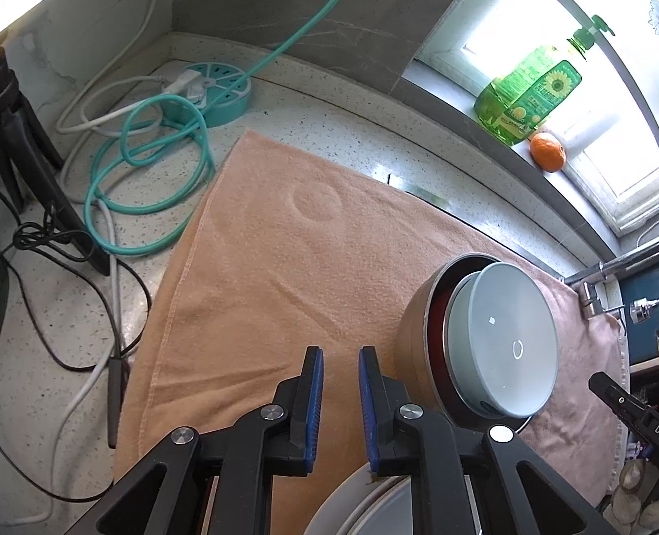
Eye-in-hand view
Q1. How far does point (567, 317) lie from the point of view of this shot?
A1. 35.4 centimetres

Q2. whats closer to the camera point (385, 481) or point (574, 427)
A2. point (385, 481)

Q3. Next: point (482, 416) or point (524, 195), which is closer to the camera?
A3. point (482, 416)

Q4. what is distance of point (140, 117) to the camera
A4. 26.9 centimetres

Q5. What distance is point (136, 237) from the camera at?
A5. 22.4 centimetres

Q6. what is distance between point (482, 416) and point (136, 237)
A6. 30.4 centimetres

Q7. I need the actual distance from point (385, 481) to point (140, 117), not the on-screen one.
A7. 44.1 centimetres

